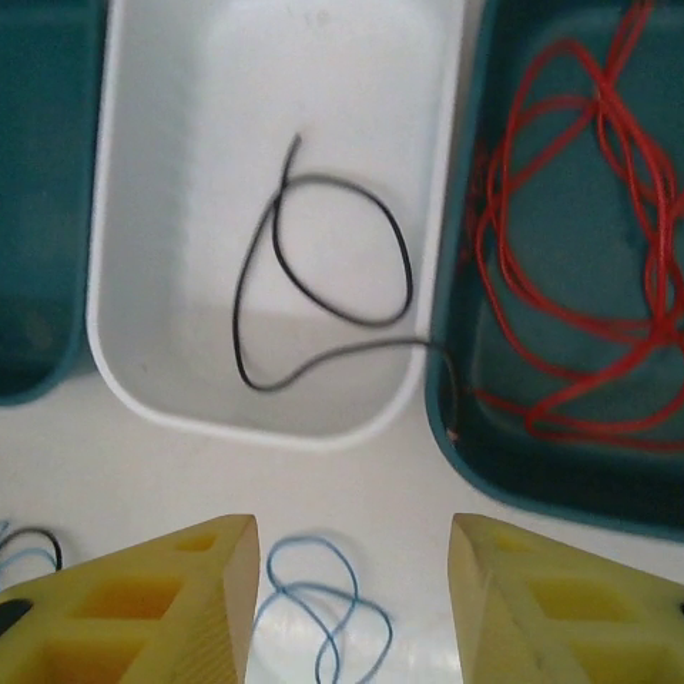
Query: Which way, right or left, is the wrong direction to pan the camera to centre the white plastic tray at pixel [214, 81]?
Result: Right
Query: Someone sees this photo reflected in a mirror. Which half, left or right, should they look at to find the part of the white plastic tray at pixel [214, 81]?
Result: Right
